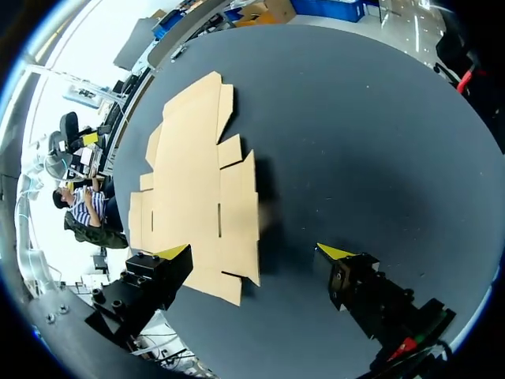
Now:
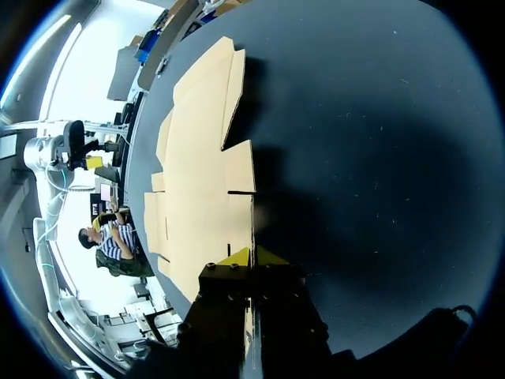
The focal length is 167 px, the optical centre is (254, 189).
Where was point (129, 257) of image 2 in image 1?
[97, 225]
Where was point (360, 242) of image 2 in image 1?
[291, 221]
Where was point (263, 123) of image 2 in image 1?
[247, 133]
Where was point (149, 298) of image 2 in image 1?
[106, 272]
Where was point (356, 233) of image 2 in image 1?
[289, 214]
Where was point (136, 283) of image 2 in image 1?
[95, 254]
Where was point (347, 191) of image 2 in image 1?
[288, 187]
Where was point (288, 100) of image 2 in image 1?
[268, 122]
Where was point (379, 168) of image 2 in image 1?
[311, 178]
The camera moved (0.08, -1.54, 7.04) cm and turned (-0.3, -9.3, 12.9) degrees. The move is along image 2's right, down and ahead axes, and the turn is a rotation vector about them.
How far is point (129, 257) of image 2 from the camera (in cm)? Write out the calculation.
Same point in image 1: (97, 225)
Lens distortion: too large to triangulate
Estimated depth ≈ 124.3 cm
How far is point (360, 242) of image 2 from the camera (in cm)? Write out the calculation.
Same point in image 1: (291, 221)
Lens distortion: too large to triangulate
Estimated depth ≈ 9.1 cm
